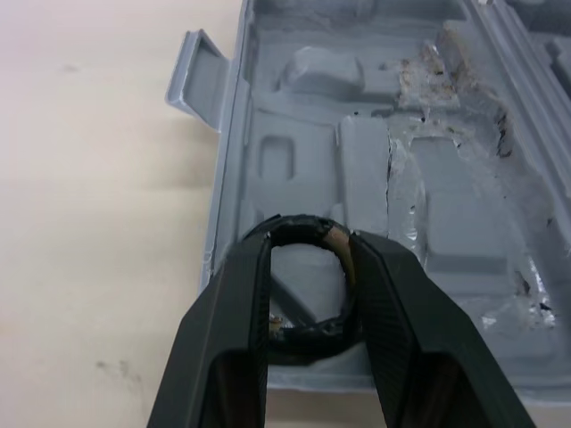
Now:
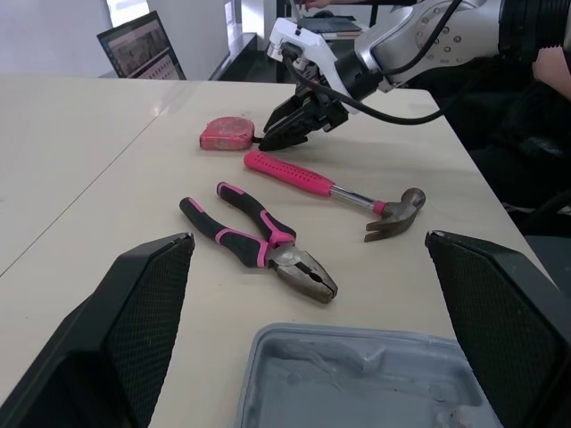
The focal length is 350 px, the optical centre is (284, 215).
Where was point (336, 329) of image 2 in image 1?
out of view
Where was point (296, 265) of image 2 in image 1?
out of view
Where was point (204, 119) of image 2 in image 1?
out of view
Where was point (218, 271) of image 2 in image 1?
out of view
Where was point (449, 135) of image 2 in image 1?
out of view
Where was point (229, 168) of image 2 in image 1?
out of view
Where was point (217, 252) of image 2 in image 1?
out of view
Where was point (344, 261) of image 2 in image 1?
out of view
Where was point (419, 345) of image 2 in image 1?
out of view
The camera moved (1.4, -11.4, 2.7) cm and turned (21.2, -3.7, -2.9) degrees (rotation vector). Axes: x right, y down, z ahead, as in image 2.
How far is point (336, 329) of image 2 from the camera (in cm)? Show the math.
Match in image 1: out of view, so can't triangulate
Estimated depth ≈ 18.5 cm
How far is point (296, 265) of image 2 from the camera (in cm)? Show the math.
Match in image 1: out of view, so can't triangulate
Estimated depth ≈ 24.2 cm
